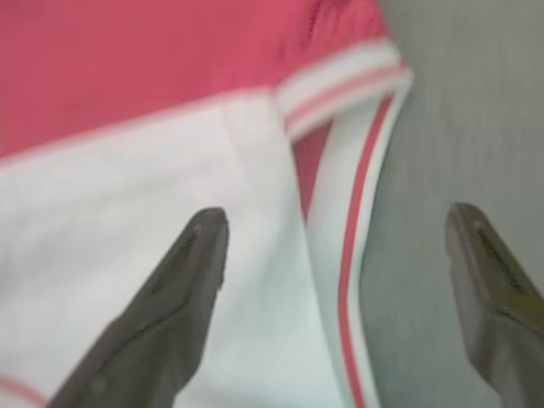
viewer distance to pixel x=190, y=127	7.7 inches
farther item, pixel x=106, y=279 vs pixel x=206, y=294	Pixel x=106, y=279
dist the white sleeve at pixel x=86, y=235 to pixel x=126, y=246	0.6 inches
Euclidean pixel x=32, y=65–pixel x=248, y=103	3.3 inches
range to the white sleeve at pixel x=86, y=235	7.7 inches
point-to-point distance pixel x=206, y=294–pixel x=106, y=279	4.5 inches
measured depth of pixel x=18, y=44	8.3 inches
